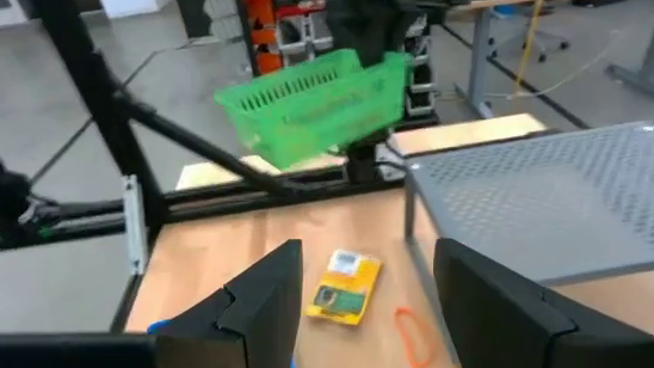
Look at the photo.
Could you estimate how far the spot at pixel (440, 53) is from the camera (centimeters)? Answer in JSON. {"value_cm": 342.7}
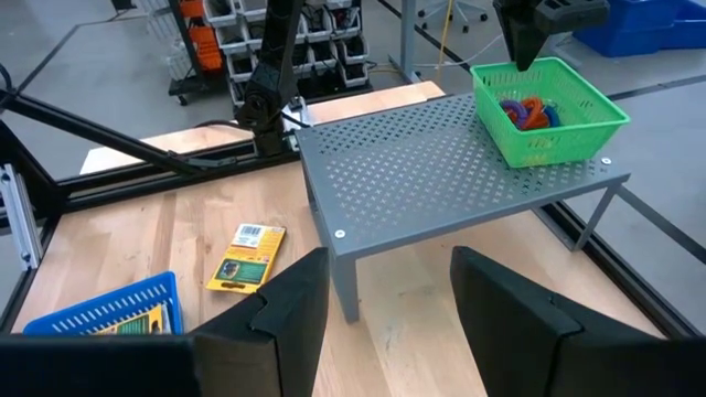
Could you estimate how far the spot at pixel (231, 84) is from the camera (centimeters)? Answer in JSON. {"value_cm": 214.9}
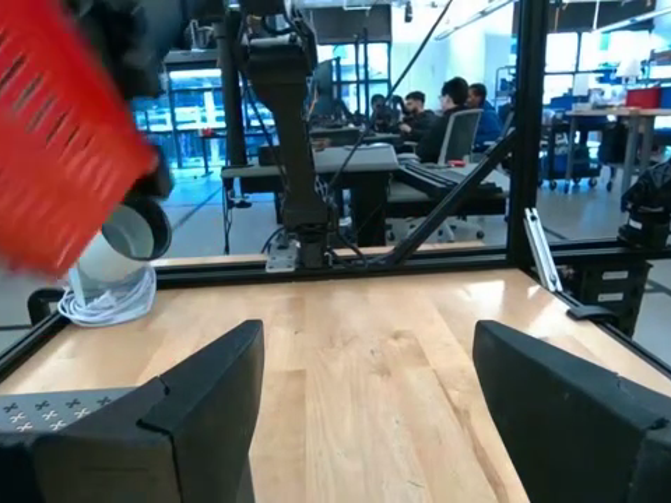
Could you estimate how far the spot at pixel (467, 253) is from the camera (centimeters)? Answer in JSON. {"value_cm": 85.6}
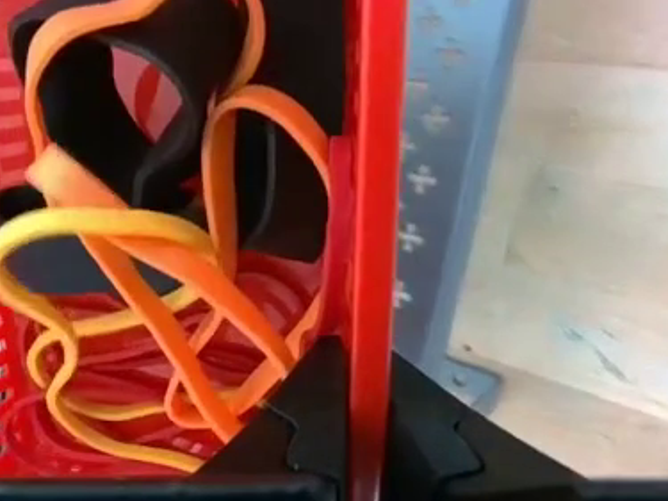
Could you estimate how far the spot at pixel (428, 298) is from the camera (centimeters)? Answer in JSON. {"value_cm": 15.1}
